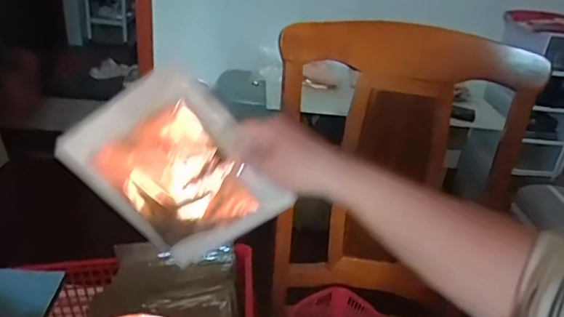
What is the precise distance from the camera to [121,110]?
1.575ft

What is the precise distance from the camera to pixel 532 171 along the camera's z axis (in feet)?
7.45

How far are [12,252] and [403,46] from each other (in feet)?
7.35

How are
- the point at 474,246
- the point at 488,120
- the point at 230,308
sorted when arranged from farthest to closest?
the point at 488,120 → the point at 230,308 → the point at 474,246

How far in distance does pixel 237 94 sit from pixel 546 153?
4.962 feet

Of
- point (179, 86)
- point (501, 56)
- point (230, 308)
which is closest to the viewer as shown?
point (179, 86)

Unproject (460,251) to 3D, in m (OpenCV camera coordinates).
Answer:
(0.153, 0.080, 0.403)

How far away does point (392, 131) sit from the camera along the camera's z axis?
1.05m

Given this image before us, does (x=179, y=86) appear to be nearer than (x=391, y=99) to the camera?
Yes

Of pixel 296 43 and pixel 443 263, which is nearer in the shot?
pixel 443 263

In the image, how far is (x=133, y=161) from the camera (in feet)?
1.63

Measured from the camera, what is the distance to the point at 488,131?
6.618 feet

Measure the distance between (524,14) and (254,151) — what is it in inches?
97.55

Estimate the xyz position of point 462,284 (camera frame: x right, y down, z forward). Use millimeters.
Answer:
(156, 109, 405)

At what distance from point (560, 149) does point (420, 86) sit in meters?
1.81

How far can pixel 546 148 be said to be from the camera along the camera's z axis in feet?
7.42

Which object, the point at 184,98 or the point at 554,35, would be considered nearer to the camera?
the point at 184,98

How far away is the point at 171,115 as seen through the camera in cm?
47.3

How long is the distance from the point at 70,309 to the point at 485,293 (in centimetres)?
79.4

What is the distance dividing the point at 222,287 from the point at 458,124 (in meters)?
1.41

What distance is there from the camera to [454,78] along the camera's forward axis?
2.721 feet

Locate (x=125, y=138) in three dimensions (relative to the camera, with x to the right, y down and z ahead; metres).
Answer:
(-0.163, -0.021, 0.490)

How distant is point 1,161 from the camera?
229.7cm
